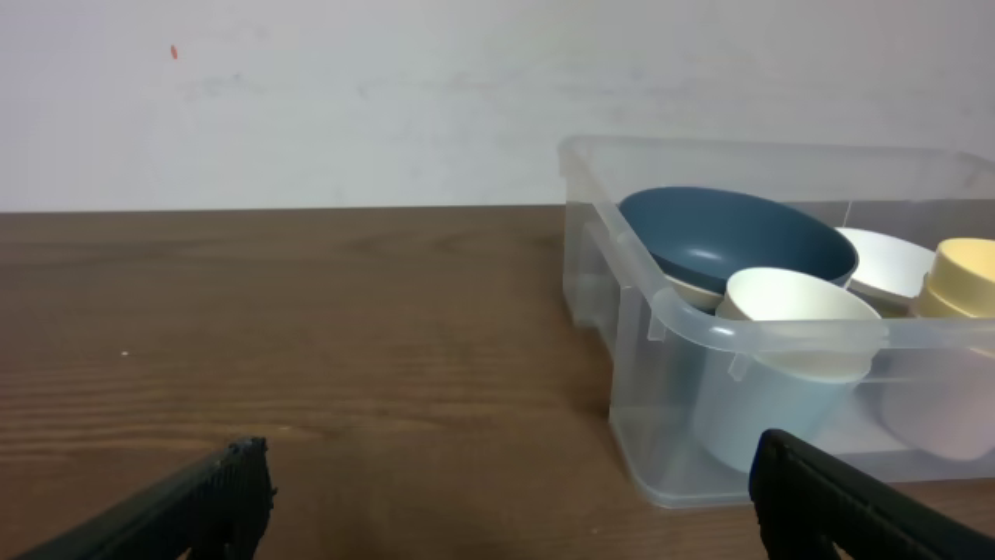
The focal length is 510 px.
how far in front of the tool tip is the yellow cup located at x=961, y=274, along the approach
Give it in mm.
172 mm

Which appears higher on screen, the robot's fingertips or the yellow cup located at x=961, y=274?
The yellow cup located at x=961, y=274

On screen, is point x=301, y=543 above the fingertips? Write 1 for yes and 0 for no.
0

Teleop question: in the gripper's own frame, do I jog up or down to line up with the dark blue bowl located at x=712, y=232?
Down

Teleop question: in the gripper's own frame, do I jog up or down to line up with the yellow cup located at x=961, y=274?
Down

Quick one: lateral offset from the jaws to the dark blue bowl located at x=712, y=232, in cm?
Right: 18.5 cm

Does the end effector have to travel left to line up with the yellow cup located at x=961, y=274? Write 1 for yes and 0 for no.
0

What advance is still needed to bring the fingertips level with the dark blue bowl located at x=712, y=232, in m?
0.343 m

